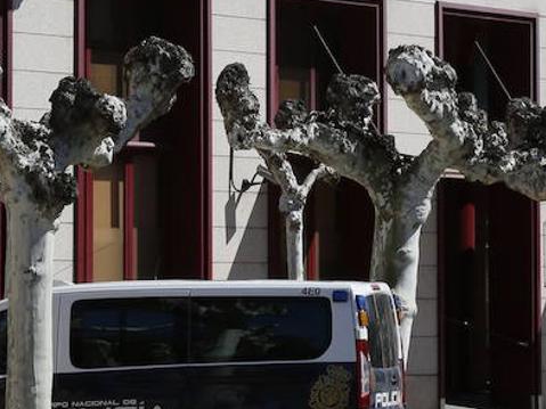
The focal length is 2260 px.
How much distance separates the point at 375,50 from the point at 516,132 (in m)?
6.55

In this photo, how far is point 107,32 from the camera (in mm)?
27141

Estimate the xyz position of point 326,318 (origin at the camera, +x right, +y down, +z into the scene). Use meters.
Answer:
(0.45, 0.95, 18.92)

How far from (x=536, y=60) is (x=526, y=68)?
20 centimetres

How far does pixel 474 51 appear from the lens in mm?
31848

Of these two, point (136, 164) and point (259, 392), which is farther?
point (136, 164)

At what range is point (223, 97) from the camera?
798 inches

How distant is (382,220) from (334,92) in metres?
1.31

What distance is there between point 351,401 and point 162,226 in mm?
9430

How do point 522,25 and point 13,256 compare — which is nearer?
point 13,256

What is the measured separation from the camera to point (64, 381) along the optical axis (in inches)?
760

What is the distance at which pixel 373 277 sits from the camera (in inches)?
846

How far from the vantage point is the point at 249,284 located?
750 inches

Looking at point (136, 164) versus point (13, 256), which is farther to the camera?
point (136, 164)

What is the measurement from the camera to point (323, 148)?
21208 millimetres

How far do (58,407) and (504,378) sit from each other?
1359 centimetres

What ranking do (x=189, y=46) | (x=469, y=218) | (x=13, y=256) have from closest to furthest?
(x=13, y=256), (x=189, y=46), (x=469, y=218)

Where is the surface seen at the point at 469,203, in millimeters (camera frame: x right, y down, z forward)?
(2820, -16, 32470)

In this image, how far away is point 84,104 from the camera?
1755cm

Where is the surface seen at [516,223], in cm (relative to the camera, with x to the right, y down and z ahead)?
(341, 27, 3158)

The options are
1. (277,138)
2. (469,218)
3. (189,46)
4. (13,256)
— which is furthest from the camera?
(469,218)

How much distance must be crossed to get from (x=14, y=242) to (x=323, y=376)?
2993mm

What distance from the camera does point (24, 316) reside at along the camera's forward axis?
17316 millimetres
